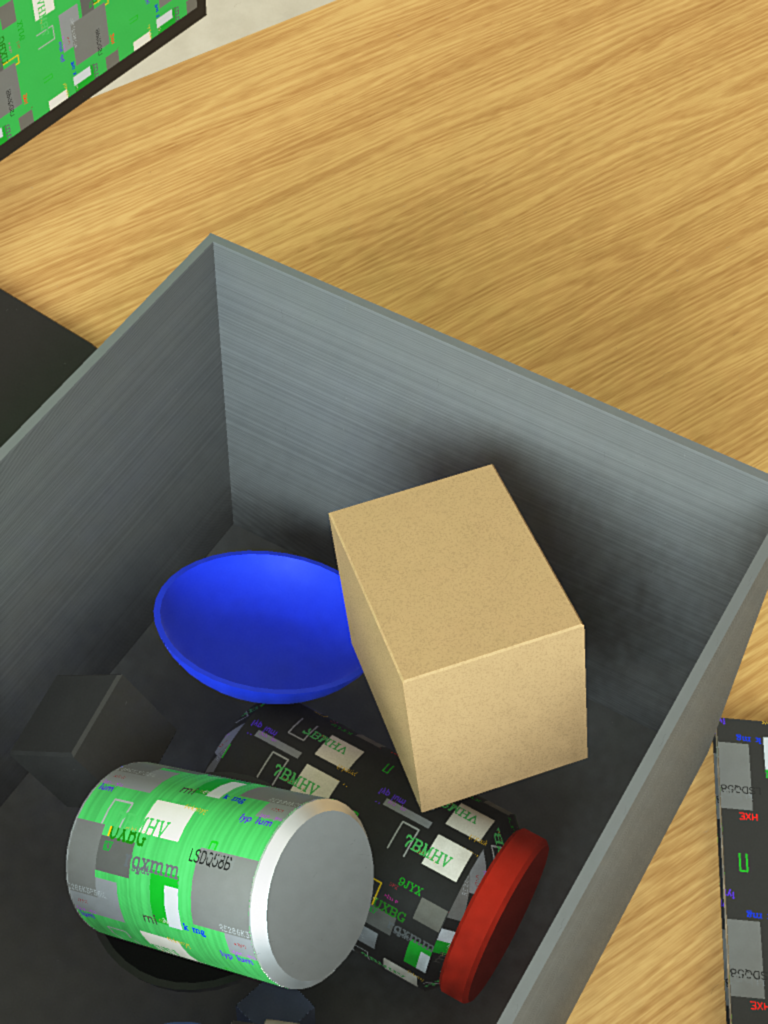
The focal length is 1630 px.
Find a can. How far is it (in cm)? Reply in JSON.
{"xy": [222, 872], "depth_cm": 61.8}
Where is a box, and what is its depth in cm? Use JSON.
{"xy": [462, 636], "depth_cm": 65.1}
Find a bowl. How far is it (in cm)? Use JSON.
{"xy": [259, 626], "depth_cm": 81.3}
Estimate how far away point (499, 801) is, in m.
0.832
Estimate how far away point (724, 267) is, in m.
1.089
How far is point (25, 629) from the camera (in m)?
0.765
